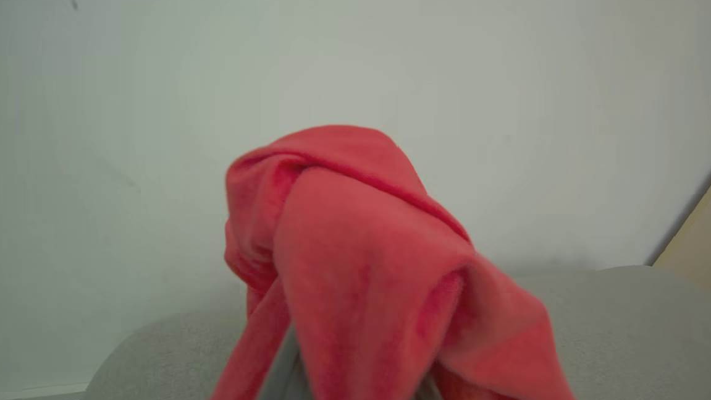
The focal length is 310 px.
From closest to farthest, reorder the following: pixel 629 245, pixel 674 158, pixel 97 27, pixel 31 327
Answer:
pixel 97 27
pixel 31 327
pixel 674 158
pixel 629 245

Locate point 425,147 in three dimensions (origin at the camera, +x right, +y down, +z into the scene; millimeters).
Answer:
(93, -70, 410)

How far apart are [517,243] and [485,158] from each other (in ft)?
0.689

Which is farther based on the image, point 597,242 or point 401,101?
point 597,242

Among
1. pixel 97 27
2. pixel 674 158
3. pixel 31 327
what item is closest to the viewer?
pixel 97 27

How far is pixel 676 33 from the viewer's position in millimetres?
438

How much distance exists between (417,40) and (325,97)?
120 millimetres

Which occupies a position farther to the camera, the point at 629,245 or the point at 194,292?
the point at 629,245

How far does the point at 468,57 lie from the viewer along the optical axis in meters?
0.371

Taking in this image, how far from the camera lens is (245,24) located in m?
0.295

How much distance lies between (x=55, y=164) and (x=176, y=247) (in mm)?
145

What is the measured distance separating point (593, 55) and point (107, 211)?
0.645 m

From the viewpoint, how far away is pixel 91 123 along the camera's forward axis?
29.1cm

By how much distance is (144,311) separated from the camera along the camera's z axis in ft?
1.316

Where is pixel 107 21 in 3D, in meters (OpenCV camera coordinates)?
(-0.215, -0.155, 0.263)

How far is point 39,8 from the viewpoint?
0.801 feet

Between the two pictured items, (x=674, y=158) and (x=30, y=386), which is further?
(x=674, y=158)

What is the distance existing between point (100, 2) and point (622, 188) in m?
0.810

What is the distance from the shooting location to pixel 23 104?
26.8cm

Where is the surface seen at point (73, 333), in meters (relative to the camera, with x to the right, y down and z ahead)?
(-0.384, 0.181, 0.384)

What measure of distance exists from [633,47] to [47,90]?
2.324 feet

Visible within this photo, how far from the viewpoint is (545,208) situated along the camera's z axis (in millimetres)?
531

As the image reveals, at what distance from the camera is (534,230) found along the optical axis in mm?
552
